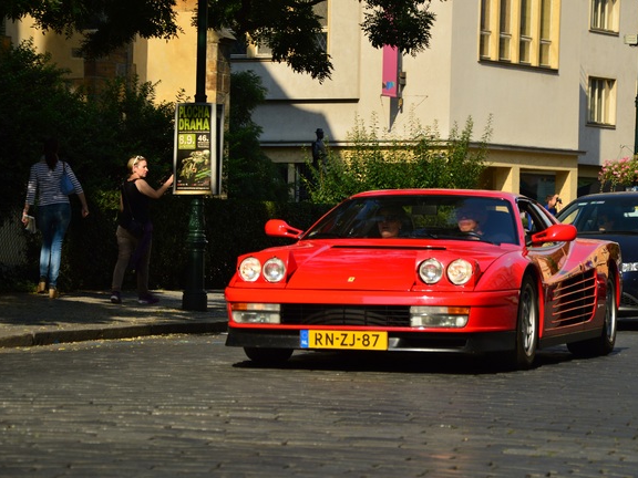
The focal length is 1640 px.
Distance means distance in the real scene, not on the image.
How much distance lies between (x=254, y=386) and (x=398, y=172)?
2216cm

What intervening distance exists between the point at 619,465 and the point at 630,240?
1229 cm

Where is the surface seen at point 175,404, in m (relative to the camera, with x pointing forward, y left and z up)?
(9.64, 0.84, -0.97)

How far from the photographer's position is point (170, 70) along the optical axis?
38.2 m

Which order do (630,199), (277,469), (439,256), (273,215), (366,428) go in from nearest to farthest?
(277,469)
(366,428)
(439,256)
(630,199)
(273,215)

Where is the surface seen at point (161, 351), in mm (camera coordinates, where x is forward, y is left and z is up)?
(14118, 1356, -966)

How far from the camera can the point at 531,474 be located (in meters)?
7.35

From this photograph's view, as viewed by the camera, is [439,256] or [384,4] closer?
[439,256]

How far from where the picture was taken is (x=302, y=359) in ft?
43.6

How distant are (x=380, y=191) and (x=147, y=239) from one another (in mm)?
6964

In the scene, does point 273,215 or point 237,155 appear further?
point 237,155

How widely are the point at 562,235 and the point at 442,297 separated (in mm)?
1824

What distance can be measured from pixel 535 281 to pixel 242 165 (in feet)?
65.8

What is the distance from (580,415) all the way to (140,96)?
729 inches

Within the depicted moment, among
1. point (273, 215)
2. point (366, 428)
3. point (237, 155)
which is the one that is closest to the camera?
point (366, 428)

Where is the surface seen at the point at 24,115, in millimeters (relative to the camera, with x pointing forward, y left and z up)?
(22103, 3952, 1660)

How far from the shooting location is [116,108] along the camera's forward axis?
26.6 metres

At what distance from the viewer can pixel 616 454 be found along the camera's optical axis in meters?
8.08

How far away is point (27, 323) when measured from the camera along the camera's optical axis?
15916mm

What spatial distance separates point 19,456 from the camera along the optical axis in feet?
24.9

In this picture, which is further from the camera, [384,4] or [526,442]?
[384,4]

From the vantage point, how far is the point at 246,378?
11.3 metres

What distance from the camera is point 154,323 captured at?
16.7 metres
